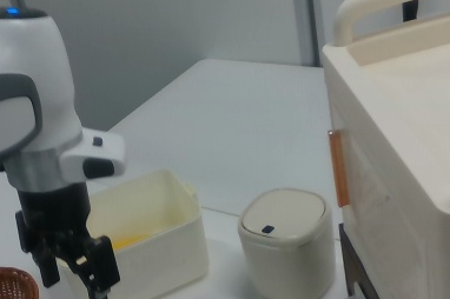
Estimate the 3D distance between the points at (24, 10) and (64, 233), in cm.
24.3
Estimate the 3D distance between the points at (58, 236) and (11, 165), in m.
0.11
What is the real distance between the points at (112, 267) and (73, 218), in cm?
7.0
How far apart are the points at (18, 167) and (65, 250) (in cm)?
11.7
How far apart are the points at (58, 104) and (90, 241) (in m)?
0.16
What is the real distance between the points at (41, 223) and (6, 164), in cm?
7.4
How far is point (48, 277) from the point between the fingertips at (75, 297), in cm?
4.6
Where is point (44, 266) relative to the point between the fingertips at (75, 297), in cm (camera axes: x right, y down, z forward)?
-4.0, -3.6, 0.8
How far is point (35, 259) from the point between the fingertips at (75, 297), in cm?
6.6
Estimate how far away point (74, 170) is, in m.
0.74
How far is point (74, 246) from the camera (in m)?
0.79
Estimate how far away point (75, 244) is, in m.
0.79
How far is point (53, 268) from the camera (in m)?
0.88
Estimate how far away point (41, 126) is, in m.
0.71
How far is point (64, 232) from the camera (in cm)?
78.9
